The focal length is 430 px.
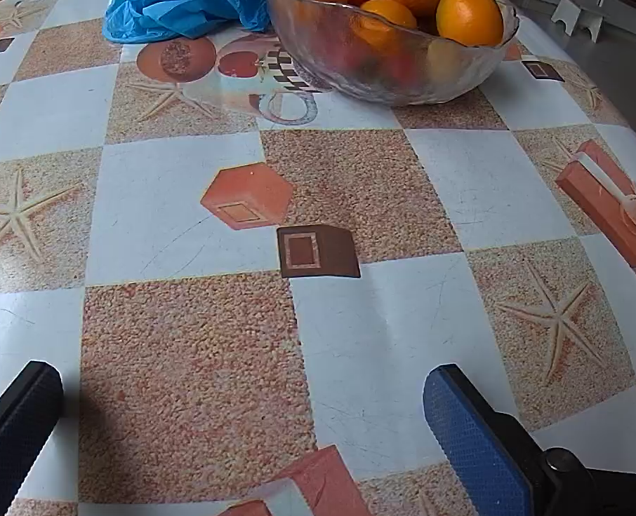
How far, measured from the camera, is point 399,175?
0.167 meters

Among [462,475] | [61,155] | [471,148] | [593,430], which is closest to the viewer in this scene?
[462,475]

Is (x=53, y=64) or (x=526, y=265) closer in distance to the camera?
(x=526, y=265)

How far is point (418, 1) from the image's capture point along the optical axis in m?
0.181

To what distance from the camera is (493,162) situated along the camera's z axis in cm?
18.1

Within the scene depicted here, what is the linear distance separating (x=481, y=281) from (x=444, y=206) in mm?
33

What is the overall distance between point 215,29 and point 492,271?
0.193 metres

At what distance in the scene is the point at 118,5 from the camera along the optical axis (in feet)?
0.680

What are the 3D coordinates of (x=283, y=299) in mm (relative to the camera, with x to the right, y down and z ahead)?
(-10, 13, 130)

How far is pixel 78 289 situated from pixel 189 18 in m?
0.163

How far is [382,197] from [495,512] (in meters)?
0.115

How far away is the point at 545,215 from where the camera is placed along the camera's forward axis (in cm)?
16.7

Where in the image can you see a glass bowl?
(385, 72)

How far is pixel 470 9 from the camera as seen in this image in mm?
167

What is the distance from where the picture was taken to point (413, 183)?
0.544 feet

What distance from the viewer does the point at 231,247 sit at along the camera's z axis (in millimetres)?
137

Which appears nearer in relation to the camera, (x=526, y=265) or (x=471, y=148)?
(x=526, y=265)

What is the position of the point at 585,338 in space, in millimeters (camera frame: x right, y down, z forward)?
(101, 30, 137)
